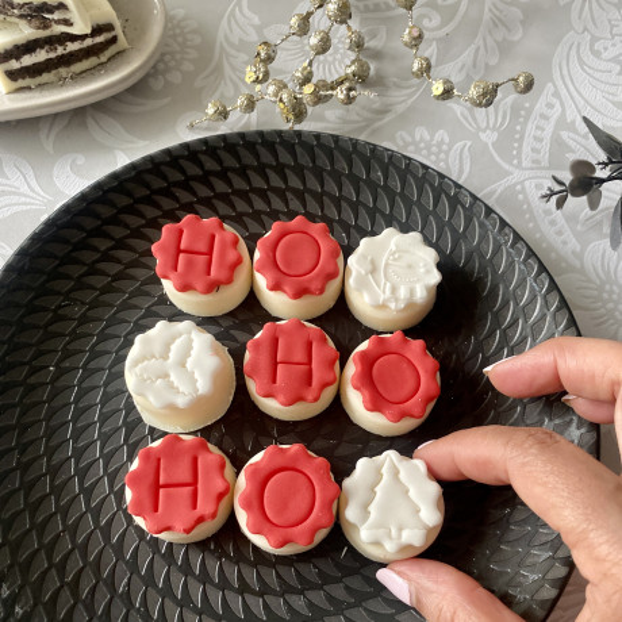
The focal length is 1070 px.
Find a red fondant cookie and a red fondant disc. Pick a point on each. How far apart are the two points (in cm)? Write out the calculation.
Red fondant cookie: at (285, 499), depth: about 37.1 cm
Red fondant disc: at (177, 484), depth: about 37.3 cm
Gap in the image plane: about 3.8 cm
Depth gap = 37.3 - 37.1 = 0.2 cm
Straight-line distance = sqrt(gap in the image plane^2 + depth gap^2) = sqrt(3.8^2 + 0.2^2) = 3.8 cm
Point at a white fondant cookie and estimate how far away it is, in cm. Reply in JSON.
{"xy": [391, 507], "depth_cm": 37.2}
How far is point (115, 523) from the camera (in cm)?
38.2
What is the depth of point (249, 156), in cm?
42.6
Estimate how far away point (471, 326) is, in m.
0.41
